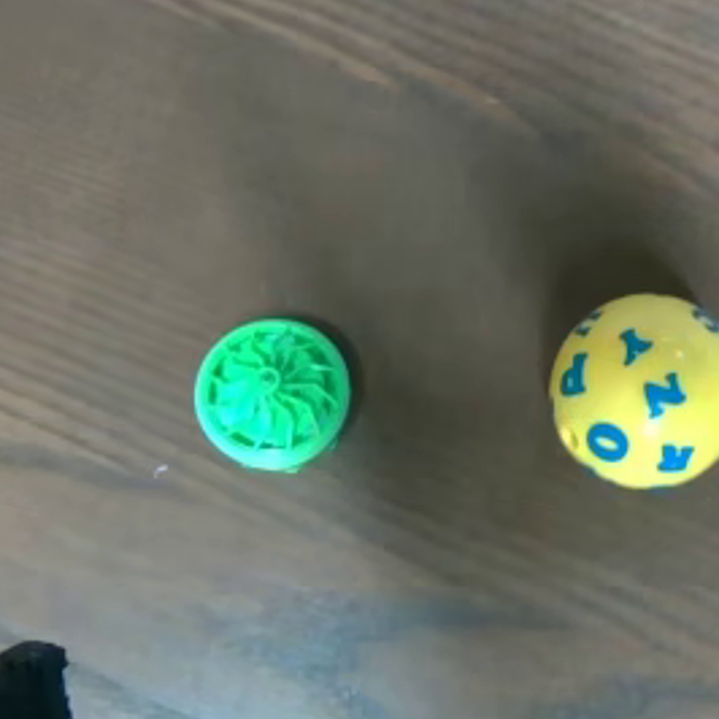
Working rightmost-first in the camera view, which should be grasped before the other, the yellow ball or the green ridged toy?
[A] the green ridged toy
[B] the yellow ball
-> B
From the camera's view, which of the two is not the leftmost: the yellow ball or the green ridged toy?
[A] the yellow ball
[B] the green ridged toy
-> A
